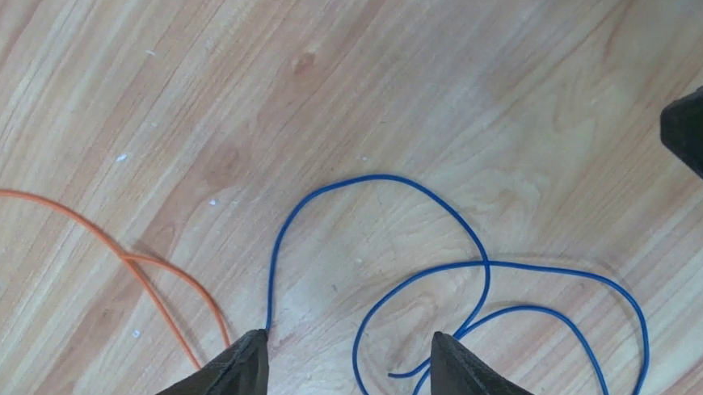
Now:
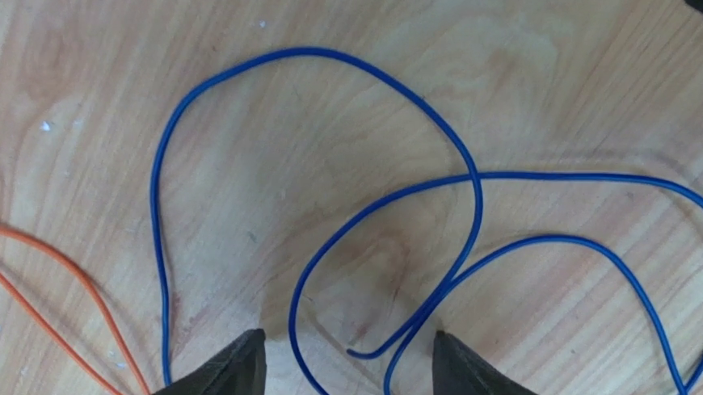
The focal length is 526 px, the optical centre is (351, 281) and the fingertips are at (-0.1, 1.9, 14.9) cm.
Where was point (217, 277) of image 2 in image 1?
[305, 313]
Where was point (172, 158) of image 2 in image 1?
[291, 231]
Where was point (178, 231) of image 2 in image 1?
[284, 279]
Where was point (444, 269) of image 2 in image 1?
[460, 321]
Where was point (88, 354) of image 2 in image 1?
[200, 359]
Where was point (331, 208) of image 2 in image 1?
[390, 274]
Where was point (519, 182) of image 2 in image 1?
[513, 269]
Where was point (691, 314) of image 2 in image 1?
[622, 369]
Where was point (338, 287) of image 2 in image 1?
[387, 327]
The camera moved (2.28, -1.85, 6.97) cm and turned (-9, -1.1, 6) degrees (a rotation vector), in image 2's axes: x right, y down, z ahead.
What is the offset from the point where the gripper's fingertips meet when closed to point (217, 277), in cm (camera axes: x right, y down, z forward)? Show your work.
Match in image 1: (305, 313)
Lens distortion: small
With the camera's turn undone = (305, 313) rotated by (9, 1.1, -6) degrees = (314, 234)
Parallax in x = 314 - 217 = 97 px
Pixels from centre = 314 - 351 = -37 px
Depth = (focal length × move right - pixels from centre × move ahead) / parallax = (526 × 2.28 - (-37) × 6.97) / 97 = (1199.28 - (-257.89)) / 97 = 1457.17 / 97 = 15.0 cm
Right of the camera = (x - centre x) × depth / focal length = (217 - 351) × 15.0 / 526 = -3.8 cm
Down from the camera = (y - centre y) × depth / focal length = (277 - 281) × 15.0 / 526 = -0.1 cm
Offset = (right, down, depth) - fingertips = (-3.8, -0.1, 15.0) - (-0.1, 1.9, 14.9) = (-3.7, -2.0, 0.1) cm
Would the fingertips close on that exact spot? no
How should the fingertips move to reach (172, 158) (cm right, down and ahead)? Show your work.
Match in image 1: (291, 231)
Lens distortion: small
With the camera's turn undone = (291, 231) rotated by (9, 1.1, -6) degrees = (290, 152)
Parallax in x = 290 - 172 = 118 px
Pixels from centre = 290 - 351 = -61 px
Depth = (focal length × move right - pixels from centre × move ahead) / parallax = (526 × 2.28 - (-61) × 6.97) / 118 = (1199.28 - (-425.17)) / 118 = 1624.45 / 118 = 13.8 cm
Right of the camera = (x - centre x) × depth / focal length = (172 - 351) × 13.8 / 526 = -4.7 cm
Down from the camera = (y - centre y) × depth / focal length = (158 - 281) × 13.8 / 526 = -3.2 cm
Offset = (right, down, depth) - fingertips = (-4.7, -3.2, 13.8) - (-0.1, 1.9, 14.9) = (-4.6, -5.1, -1.1) cm
Would the fingertips close on that exact spot? no
